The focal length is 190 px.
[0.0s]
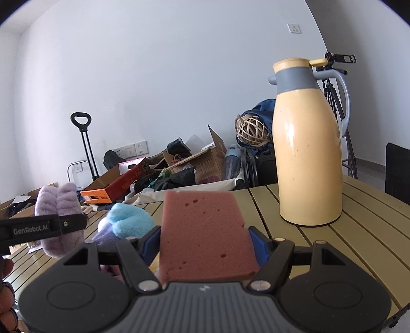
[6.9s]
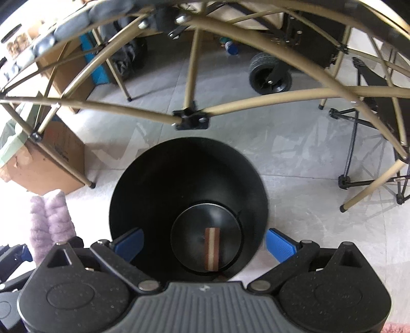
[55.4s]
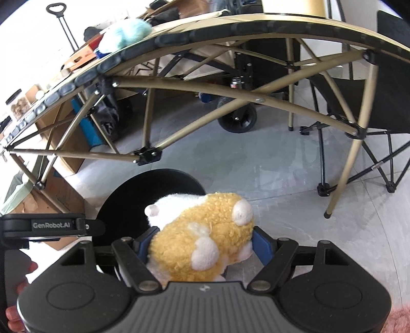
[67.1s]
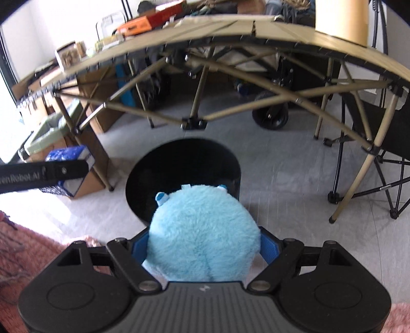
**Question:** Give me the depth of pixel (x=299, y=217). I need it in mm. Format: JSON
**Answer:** {"result_mm": 549}

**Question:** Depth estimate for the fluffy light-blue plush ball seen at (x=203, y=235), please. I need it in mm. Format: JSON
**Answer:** {"result_mm": 108}

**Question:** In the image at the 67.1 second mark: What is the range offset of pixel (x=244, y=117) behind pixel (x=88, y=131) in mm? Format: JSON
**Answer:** {"result_mm": 238}

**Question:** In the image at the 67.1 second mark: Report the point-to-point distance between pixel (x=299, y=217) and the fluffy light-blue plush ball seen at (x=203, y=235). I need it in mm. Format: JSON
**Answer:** {"result_mm": 537}

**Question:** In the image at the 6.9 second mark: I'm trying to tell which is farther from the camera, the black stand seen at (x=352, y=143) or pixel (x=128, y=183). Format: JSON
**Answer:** {"result": "black stand seen at (x=352, y=143)"}

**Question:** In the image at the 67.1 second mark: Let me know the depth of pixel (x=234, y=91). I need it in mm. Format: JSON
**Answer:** {"result_mm": 1131}

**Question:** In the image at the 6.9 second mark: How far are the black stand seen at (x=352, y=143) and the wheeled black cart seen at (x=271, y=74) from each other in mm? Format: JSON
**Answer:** {"result_mm": 364}

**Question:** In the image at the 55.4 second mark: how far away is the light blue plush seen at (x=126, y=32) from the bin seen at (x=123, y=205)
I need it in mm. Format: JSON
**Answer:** {"result_mm": 328}

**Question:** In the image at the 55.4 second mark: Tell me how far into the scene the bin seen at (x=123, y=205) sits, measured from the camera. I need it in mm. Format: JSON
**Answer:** {"result_mm": 364}

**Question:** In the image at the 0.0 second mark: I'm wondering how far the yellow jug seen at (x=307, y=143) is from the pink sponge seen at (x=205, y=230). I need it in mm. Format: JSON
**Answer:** {"result_mm": 252}

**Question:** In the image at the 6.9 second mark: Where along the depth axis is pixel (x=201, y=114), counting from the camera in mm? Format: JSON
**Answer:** {"result_mm": 240}

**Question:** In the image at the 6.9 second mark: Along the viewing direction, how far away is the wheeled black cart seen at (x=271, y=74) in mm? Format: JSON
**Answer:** {"result_mm": 566}

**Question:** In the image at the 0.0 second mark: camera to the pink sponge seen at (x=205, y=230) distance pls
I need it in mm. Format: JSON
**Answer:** {"result_mm": 128}

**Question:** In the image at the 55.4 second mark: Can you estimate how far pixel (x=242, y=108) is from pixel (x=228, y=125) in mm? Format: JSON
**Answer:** {"result_mm": 107}

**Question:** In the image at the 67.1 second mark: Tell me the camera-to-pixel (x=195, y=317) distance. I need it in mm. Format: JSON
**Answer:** {"result_mm": 43}

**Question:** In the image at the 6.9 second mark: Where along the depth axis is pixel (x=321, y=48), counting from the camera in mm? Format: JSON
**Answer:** {"result_mm": 491}

